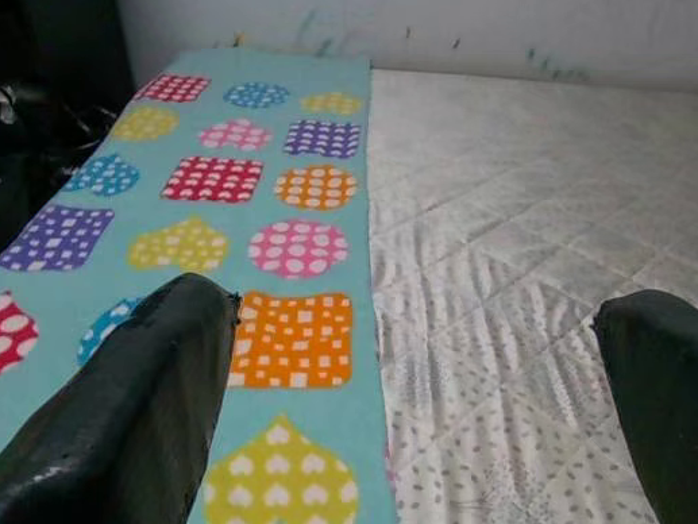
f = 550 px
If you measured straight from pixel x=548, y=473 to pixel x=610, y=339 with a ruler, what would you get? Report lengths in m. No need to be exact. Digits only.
0.42

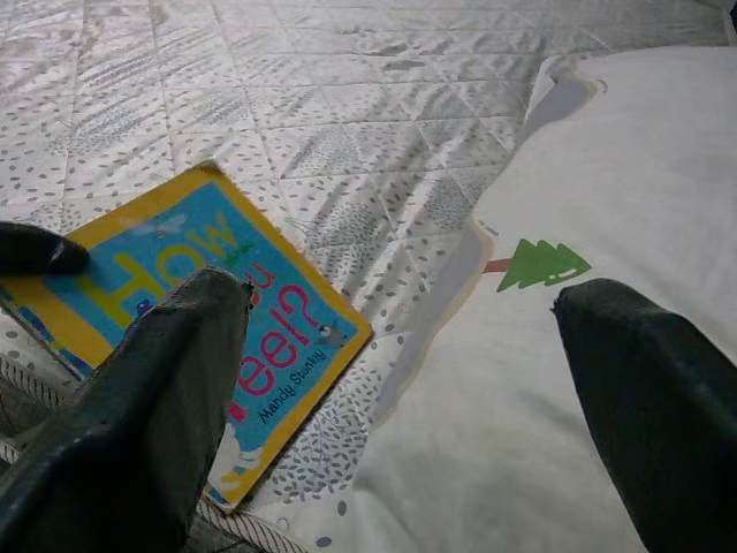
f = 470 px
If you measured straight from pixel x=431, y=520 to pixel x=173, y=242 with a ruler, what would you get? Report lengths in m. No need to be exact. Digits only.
0.23

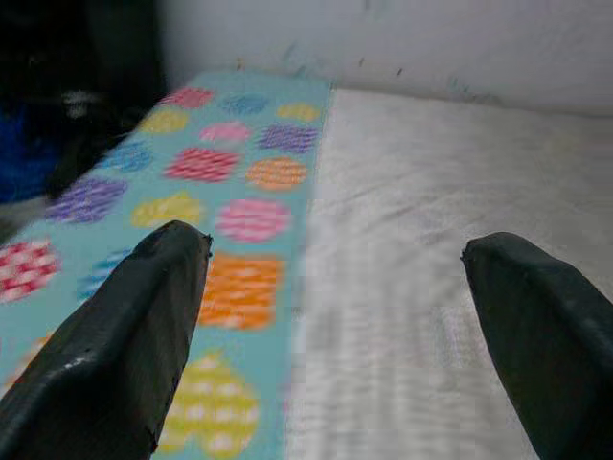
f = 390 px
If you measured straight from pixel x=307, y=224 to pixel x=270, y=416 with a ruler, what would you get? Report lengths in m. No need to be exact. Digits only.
0.34

